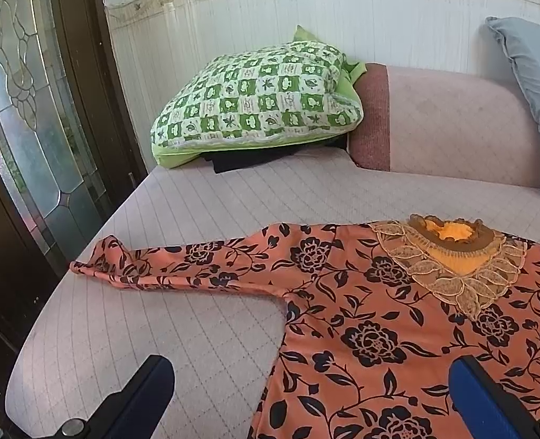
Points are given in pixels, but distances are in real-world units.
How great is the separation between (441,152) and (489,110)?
6.69 inches

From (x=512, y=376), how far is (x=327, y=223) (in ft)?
1.23

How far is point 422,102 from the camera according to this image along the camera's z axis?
0.65m

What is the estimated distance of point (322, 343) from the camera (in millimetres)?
326

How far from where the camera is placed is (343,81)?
0.70 metres

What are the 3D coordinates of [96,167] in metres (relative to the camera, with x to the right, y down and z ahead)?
(-0.607, -0.195, 1.009)

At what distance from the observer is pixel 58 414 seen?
298 millimetres

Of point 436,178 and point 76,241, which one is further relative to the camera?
point 76,241

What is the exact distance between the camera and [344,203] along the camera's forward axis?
0.59m

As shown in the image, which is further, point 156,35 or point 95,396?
point 156,35

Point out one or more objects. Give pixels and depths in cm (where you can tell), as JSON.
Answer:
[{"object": "pink bolster", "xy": [448, 123], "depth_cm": 63.0}, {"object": "wooden glass door", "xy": [8, 86]}, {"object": "green checked pillow", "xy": [257, 102], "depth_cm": 62.7}]

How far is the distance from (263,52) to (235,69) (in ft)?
0.29

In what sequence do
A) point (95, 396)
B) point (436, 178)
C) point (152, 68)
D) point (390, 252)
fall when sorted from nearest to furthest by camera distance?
point (95, 396) < point (390, 252) < point (436, 178) < point (152, 68)

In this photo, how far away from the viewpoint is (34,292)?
2.469ft

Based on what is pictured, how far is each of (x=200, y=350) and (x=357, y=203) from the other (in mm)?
383

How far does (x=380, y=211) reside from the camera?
22.03 inches

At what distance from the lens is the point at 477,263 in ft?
1.35

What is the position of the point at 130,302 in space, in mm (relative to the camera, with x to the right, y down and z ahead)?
(-215, 118, 450)
